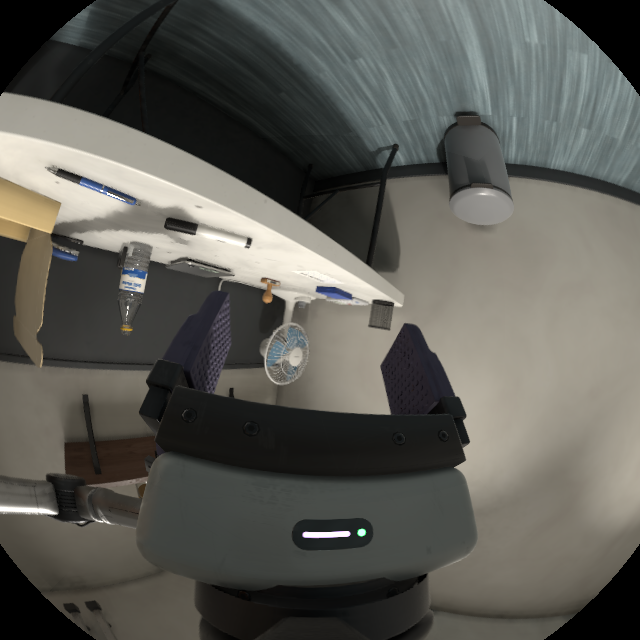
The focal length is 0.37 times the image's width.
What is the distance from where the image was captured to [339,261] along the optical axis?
44.3cm

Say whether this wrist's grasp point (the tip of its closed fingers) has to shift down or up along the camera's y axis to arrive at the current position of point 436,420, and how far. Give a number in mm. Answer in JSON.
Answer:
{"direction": "down", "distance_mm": 27}

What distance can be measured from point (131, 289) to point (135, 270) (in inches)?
1.67

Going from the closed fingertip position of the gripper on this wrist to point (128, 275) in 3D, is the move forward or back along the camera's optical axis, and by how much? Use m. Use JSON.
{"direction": "forward", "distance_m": 0.257}

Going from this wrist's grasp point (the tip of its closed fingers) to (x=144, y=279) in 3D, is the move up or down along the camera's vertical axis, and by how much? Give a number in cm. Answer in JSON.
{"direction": "up", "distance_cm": 10.0}

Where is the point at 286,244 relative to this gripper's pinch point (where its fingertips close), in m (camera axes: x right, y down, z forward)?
(-0.049, -0.125, 0.219)

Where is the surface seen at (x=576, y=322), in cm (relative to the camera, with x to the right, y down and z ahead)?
(96.1, 0.9, 50.2)

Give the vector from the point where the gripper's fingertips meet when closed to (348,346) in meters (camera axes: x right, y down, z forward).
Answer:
(0.133, 0.113, 0.928)

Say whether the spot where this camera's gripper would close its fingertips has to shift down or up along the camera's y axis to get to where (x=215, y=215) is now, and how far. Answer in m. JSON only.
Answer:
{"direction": "up", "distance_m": 0.139}

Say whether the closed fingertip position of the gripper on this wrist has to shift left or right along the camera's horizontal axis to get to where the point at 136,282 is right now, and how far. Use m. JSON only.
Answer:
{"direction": "left", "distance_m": 0.400}

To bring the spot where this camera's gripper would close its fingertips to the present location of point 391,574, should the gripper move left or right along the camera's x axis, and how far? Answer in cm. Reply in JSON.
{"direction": "right", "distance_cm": 2.0}

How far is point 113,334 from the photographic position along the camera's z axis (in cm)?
56.3

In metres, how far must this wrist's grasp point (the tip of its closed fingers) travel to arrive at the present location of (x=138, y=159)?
0.23

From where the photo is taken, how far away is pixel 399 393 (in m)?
0.12

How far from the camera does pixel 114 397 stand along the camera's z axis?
22.55 inches

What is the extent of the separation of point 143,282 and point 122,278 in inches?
2.11

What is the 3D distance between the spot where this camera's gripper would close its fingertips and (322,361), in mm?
1018

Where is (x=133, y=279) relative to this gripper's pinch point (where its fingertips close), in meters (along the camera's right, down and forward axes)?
(-0.404, -0.096, 0.265)

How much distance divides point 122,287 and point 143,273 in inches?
2.33

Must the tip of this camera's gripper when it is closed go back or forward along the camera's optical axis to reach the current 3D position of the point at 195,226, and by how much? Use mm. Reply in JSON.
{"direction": "forward", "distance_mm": 149}
